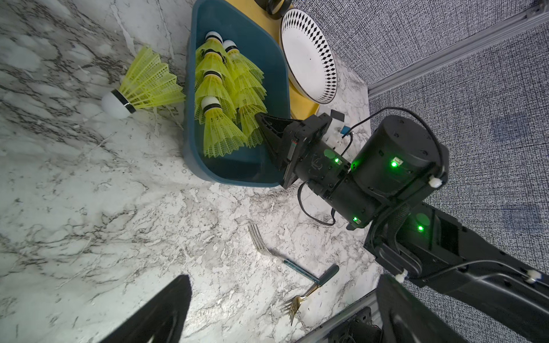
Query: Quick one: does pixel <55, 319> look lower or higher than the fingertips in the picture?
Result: Lower
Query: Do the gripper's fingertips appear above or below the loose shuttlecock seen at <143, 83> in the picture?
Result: Below
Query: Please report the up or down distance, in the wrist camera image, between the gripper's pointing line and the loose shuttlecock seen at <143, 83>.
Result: 3 inches up
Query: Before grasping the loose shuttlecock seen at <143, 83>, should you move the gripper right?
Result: No
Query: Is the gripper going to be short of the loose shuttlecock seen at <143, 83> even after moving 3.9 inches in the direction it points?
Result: Yes
